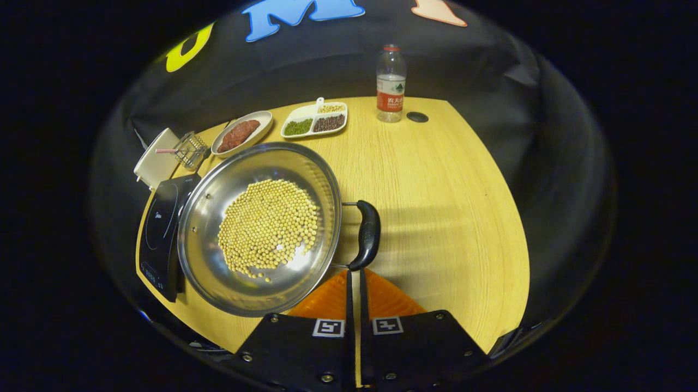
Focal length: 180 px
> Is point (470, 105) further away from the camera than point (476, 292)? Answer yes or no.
yes
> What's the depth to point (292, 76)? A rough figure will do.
38 cm
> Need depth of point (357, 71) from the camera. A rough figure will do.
37 cm
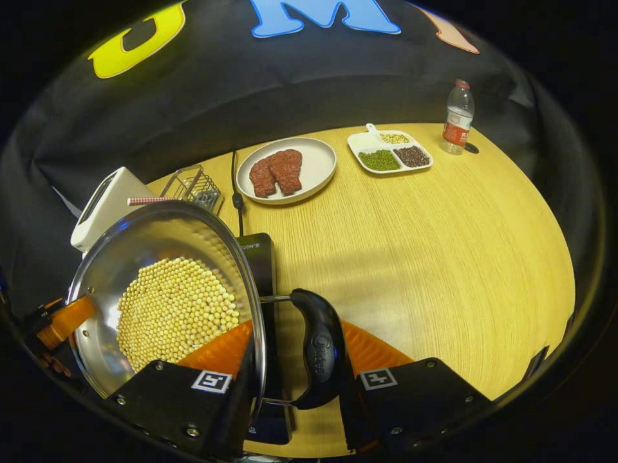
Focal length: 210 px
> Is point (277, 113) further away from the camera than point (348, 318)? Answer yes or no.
yes
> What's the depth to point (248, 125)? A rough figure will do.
45 cm
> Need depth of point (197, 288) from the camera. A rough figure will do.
18 cm
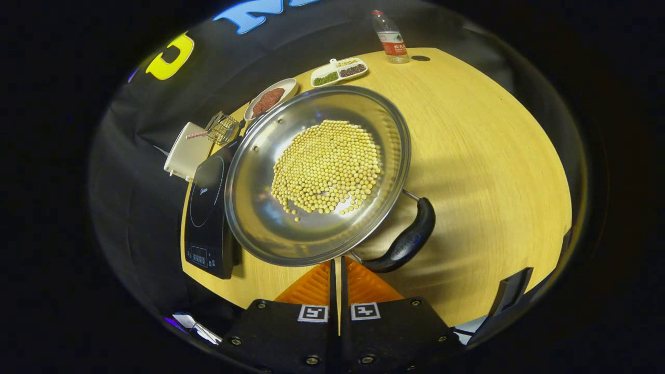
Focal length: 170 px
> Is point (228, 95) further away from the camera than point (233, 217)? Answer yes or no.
yes
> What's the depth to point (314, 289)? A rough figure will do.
9 cm
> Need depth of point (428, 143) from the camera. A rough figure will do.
20 cm
